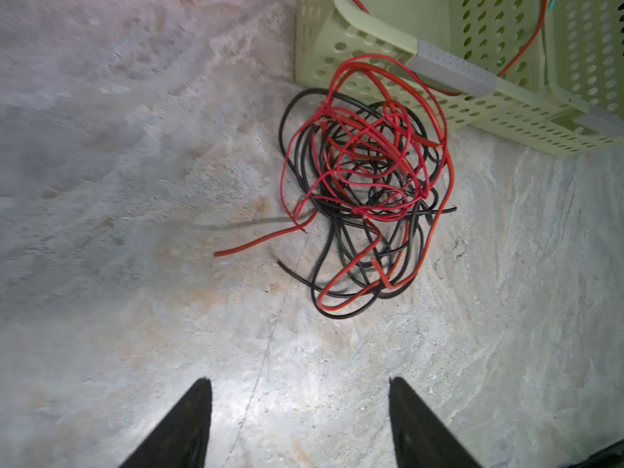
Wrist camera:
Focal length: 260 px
In this picture, how far from the camera is point column 369, row 329? Round it.
Answer: 24cm.
Give the depth of point column 203, row 290 relative to the camera. Round it.
Answer: 19cm.
Checking: how far is point column 103, row 390 from my camera right now? Round it.
Answer: 16cm.
how far away is point column 258, row 445 from the camera in this shot
Round it.
Answer: 19cm.
What is the depth value of point column 358, row 46? Round it.
Answer: 18cm.
